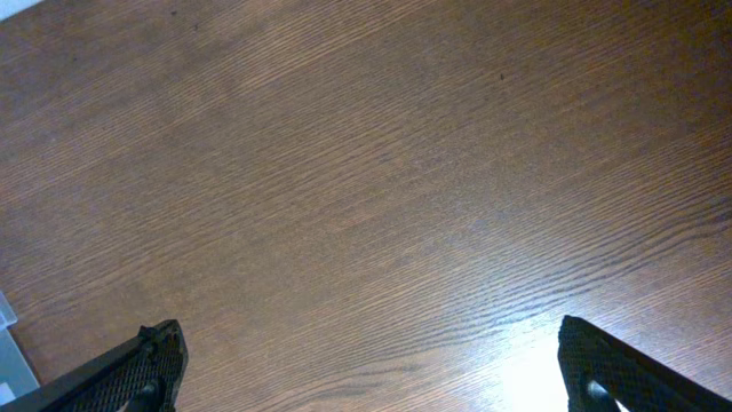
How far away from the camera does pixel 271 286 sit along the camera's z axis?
1.033 ft

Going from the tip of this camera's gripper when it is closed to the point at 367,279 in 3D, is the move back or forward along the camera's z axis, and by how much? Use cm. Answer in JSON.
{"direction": "forward", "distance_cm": 21.8}

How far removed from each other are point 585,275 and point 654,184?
3.72 inches

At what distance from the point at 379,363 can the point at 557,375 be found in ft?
0.490

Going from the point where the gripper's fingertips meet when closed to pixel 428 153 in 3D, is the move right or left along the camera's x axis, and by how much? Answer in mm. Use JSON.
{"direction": "right", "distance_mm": 55}

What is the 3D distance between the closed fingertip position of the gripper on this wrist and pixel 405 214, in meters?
0.221

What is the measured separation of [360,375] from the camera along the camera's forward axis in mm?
313

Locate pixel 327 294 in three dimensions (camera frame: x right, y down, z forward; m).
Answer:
(-0.030, 0.076, 0.313)

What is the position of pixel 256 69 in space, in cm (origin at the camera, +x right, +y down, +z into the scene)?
(-9.0, -11.5, 31.6)

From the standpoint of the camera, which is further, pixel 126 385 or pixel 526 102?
pixel 526 102

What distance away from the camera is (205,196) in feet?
1.040

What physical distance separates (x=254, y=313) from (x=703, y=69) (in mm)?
426

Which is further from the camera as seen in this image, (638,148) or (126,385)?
(638,148)

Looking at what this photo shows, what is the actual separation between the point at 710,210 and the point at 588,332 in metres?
0.325

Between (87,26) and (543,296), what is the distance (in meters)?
0.455

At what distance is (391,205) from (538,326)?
0.159m

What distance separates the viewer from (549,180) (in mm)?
308

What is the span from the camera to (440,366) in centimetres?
31.0

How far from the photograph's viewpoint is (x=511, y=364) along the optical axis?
1.012 feet

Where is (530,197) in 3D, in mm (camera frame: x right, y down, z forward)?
(139, -6, 308)

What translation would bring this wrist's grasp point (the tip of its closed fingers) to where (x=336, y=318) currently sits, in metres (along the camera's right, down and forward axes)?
(-0.022, 0.061, 0.218)

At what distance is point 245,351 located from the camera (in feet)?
1.036

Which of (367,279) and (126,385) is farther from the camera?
(367,279)

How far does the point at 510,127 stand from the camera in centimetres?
30.9

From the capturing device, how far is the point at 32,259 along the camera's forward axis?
0.321 m
